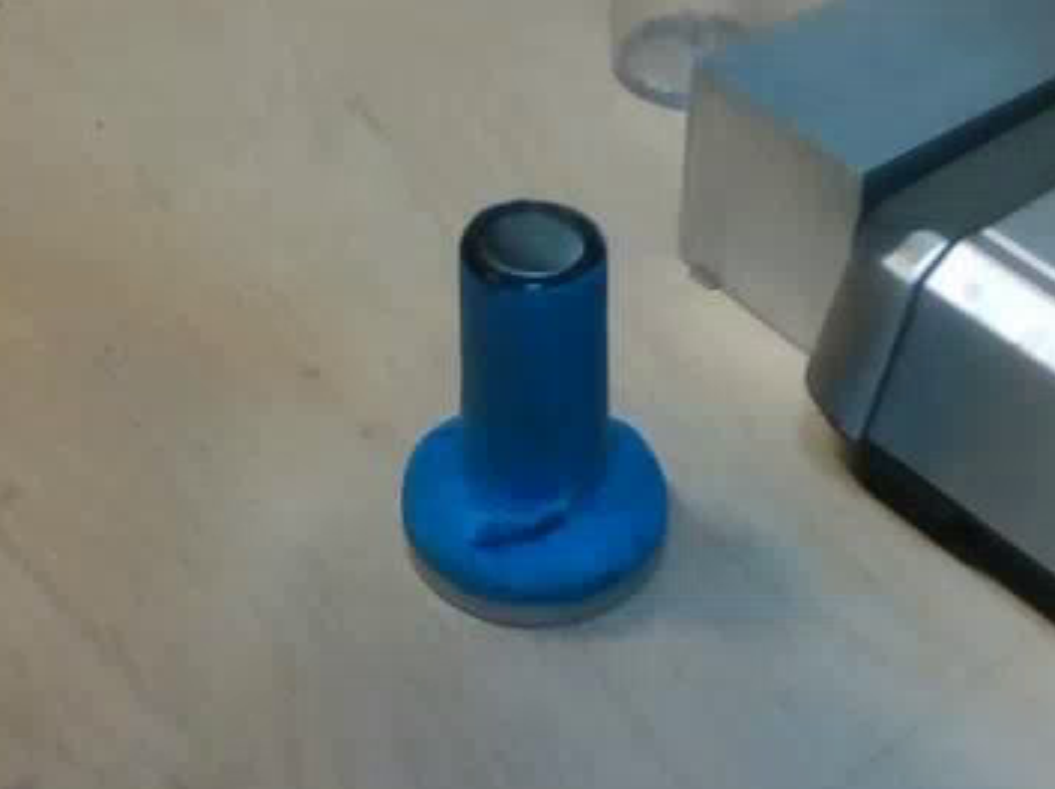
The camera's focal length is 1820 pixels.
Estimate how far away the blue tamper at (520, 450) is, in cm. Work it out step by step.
Real span: about 7.4 cm
Edges: (464, 227), (563, 618)
Apparent span = sqrt((563 - 464)^2 + (618 - 227)^2) = 403 px
Depth = focal length * real span / apparent span = 1820 * 7.4 / 403 = 33.4 cm
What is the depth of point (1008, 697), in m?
0.332
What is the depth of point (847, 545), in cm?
35.7
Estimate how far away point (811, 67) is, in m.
0.382
